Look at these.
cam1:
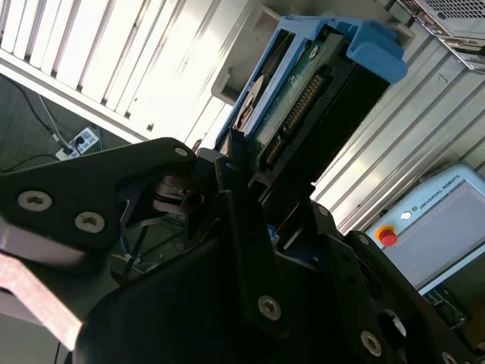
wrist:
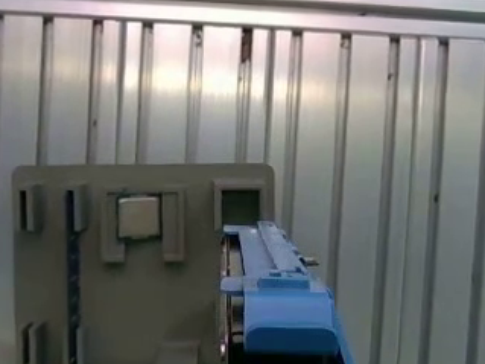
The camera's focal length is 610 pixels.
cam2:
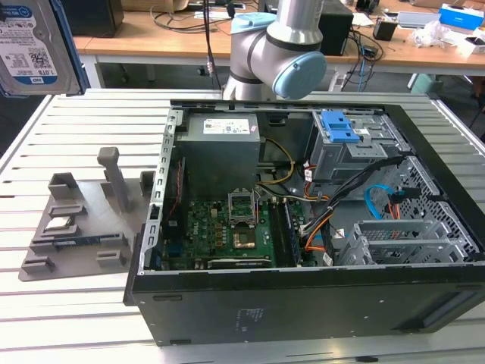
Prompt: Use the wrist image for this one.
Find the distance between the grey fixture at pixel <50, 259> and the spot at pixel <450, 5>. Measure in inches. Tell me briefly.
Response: 15.0 inches

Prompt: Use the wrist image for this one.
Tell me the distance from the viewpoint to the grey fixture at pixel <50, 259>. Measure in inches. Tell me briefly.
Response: 18.8 inches from the camera.

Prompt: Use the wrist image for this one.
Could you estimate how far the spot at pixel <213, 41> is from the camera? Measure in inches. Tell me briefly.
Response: The depth is 19.1 inches.

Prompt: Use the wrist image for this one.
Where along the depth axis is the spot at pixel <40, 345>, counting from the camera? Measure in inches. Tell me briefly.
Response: 18.4 inches from the camera.

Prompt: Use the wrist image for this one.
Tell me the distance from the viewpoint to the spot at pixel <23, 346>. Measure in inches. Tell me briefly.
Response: I'd estimate 18.0 inches.

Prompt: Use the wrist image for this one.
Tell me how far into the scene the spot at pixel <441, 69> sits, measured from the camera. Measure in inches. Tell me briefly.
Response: About 19.5 inches from the camera.

